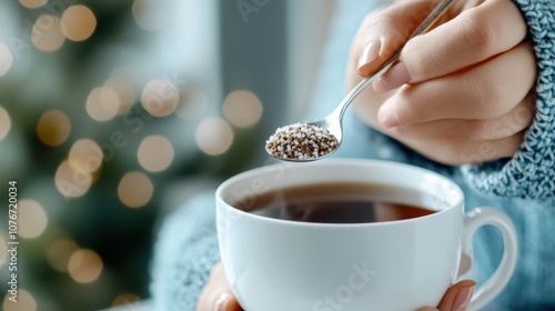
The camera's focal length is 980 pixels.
How long is the dark coffee near (x=336, y=203) please?
=> 8.3 centimetres
What depth does the camera see the pile of sugar near (x=301, y=142) at?
=> 39.3 centimetres
How long is the pile of sugar near (x=301, y=142) physically?
=> 2.8 centimetres
How distant is the pile of sugar near (x=301, y=142) from the dark coffee near (x=336, y=203)?
=> 3.9 centimetres
